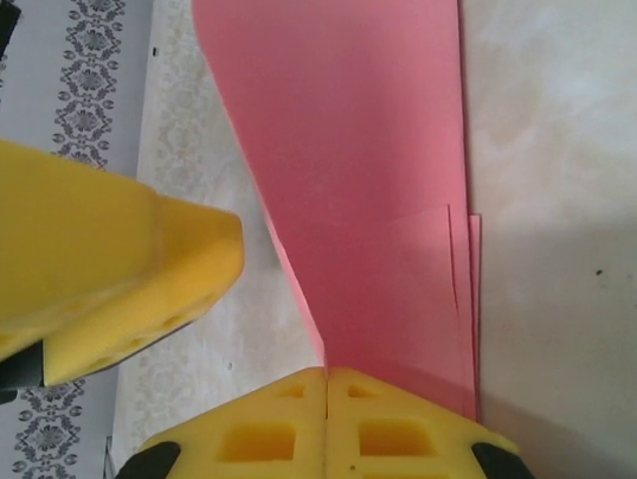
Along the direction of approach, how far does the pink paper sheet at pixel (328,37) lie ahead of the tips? ~0.064 m.
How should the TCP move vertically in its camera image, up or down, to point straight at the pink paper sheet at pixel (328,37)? Up.
